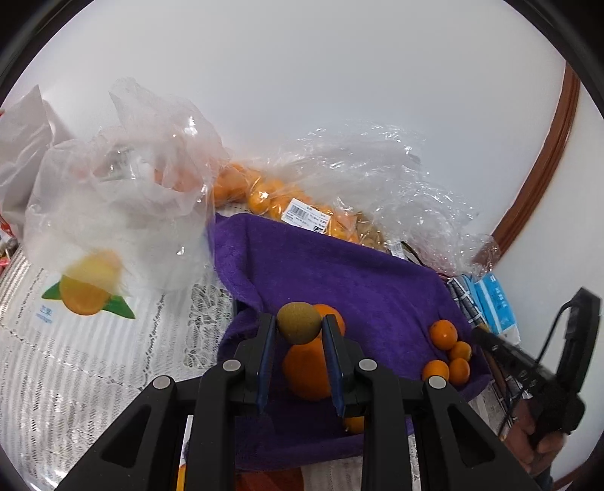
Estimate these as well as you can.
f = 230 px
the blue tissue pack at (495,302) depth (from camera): 340 millimetres
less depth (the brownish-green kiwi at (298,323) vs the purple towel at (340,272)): the brownish-green kiwi
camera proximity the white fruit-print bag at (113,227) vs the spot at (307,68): the white fruit-print bag at (113,227)
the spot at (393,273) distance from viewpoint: 315 millimetres
